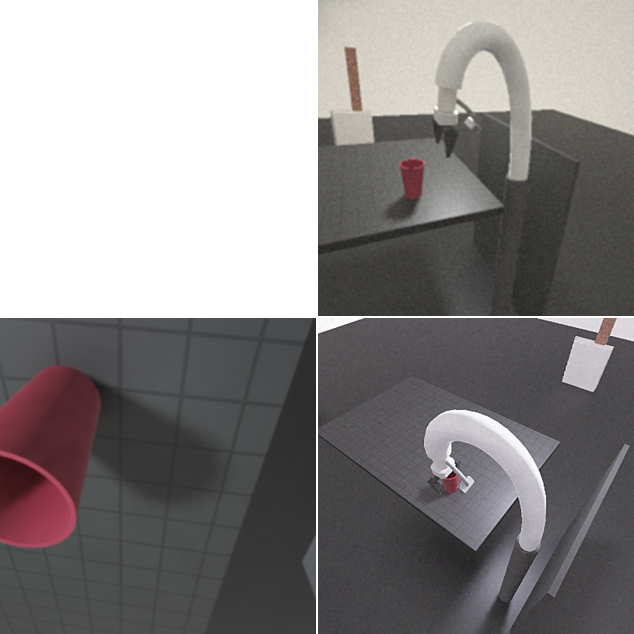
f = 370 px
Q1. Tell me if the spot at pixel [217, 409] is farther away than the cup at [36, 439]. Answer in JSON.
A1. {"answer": true}

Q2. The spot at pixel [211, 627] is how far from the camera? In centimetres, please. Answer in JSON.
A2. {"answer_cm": 216.3}

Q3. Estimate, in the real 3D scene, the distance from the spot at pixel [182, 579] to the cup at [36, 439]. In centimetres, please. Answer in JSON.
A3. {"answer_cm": 29.0}

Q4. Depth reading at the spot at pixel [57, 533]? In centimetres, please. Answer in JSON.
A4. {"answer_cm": 21.7}

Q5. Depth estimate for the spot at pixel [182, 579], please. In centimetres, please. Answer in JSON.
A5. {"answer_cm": 42.5}

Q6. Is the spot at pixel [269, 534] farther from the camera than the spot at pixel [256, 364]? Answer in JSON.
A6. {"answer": true}

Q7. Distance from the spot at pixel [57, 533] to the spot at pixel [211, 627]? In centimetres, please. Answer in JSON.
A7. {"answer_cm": 216.0}

